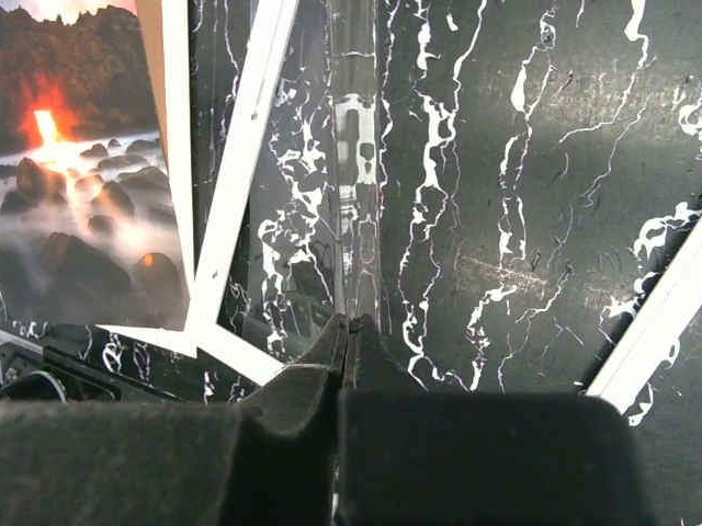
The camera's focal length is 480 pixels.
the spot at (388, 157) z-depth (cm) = 35.1
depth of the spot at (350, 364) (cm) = 9.9
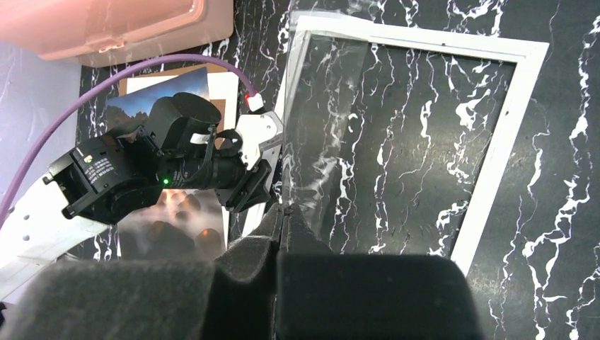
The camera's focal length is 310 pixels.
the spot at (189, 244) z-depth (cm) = 61.5
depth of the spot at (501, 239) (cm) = 40.5
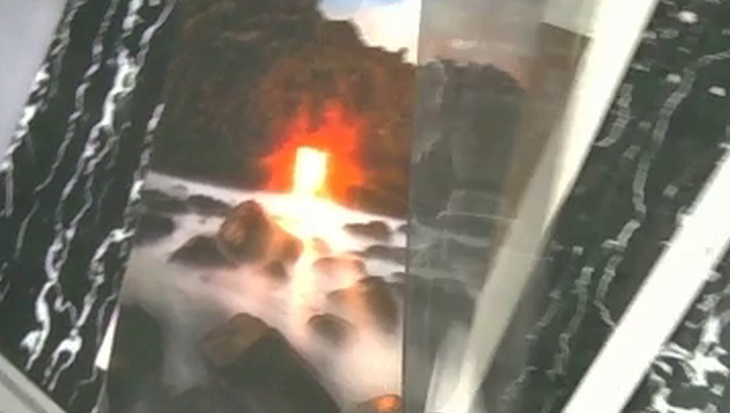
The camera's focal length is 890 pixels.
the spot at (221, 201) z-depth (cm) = 67.1
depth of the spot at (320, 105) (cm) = 63.8
